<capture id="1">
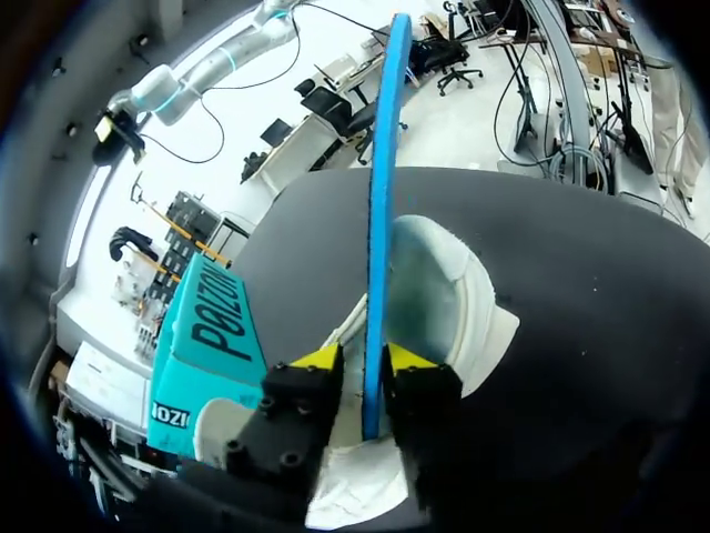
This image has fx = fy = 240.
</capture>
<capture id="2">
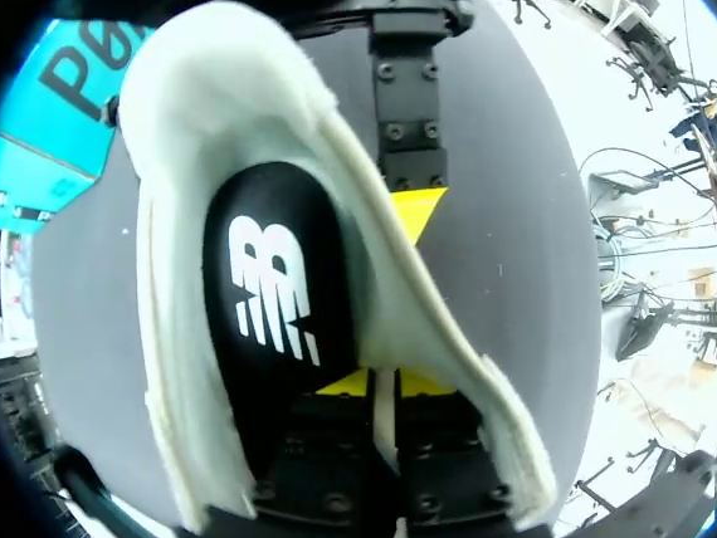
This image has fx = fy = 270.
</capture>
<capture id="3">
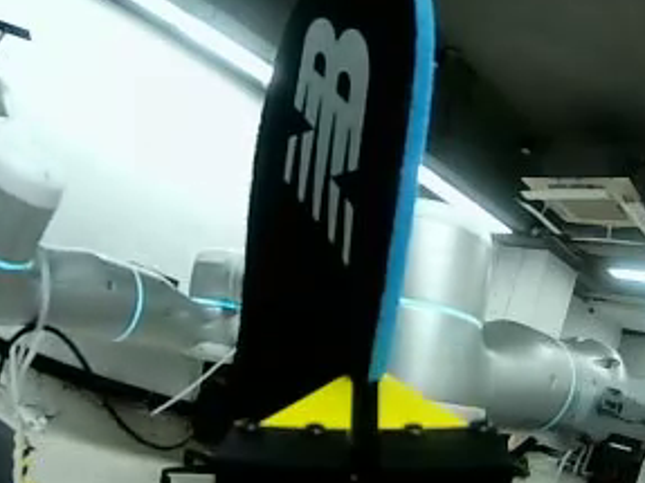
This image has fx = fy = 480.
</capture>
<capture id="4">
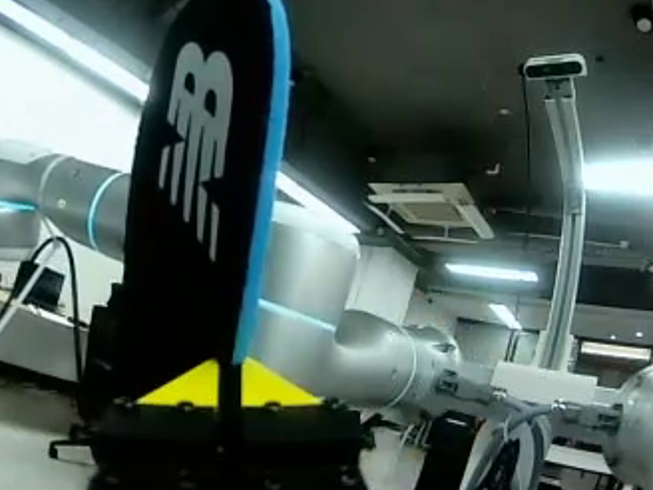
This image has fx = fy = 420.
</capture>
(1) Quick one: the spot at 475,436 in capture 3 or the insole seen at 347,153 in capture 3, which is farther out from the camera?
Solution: The insole seen at 347,153 in capture 3
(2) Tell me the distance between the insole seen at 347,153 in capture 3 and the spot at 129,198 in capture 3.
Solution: 9.9 ft
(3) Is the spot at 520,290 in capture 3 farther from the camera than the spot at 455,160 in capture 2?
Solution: Yes
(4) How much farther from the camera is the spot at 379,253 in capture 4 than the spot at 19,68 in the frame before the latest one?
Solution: 8.8 ft
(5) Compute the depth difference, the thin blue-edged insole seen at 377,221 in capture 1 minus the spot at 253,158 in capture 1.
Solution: -7.4 ft
